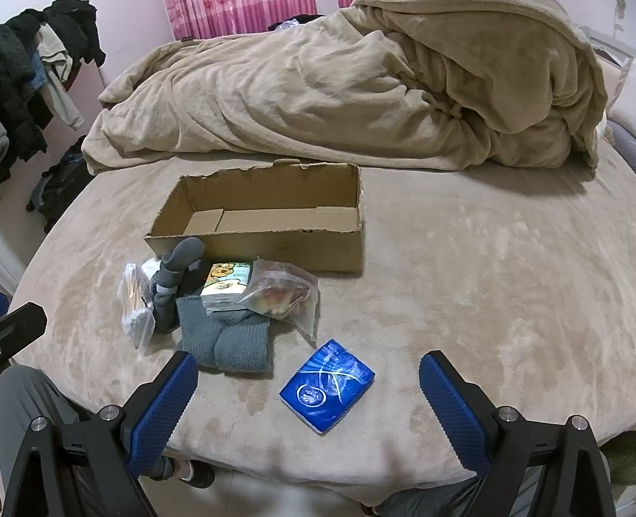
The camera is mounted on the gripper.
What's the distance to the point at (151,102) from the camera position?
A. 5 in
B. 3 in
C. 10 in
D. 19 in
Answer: D
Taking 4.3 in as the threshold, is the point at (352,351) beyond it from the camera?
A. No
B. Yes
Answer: B
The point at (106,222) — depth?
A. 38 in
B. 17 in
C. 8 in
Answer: B
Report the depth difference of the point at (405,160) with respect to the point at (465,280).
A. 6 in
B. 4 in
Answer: A
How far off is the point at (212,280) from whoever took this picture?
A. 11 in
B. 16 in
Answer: A
